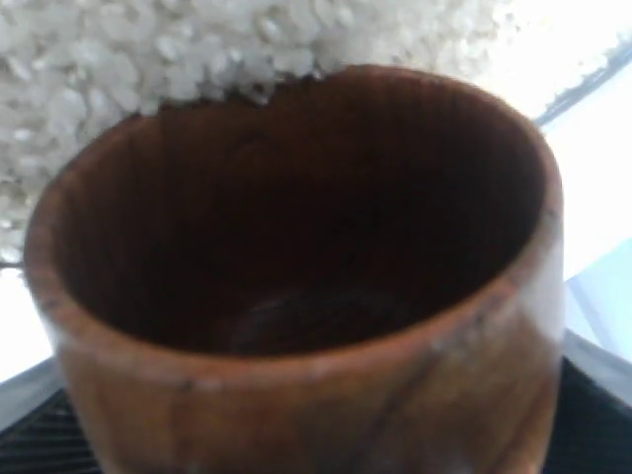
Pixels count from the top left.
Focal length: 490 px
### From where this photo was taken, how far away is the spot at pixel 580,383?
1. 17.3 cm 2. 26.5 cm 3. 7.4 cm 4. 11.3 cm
3

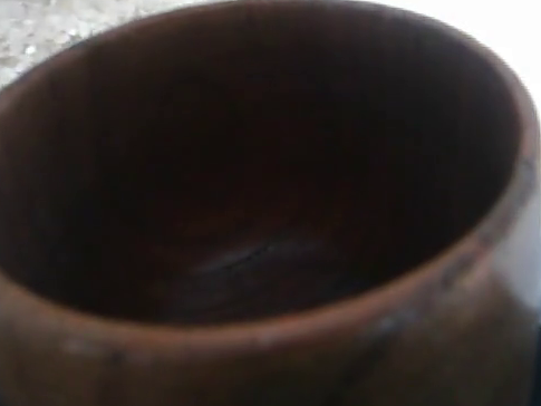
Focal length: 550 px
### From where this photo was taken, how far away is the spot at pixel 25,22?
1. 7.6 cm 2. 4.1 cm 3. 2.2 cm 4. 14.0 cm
4

